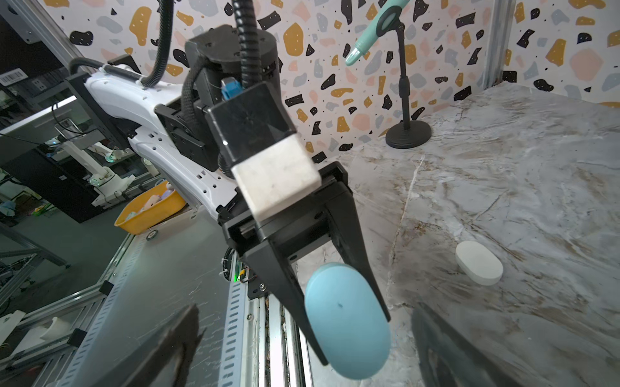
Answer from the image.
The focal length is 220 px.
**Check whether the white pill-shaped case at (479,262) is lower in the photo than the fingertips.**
No.

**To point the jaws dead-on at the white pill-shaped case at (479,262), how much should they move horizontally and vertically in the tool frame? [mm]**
The gripper should go 240 mm to the right and 129 mm down.

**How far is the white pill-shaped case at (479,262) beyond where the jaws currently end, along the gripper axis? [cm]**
That'd be 16.8 cm.

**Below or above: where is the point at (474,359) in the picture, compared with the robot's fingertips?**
The point at (474,359) appears below the robot's fingertips in the picture.

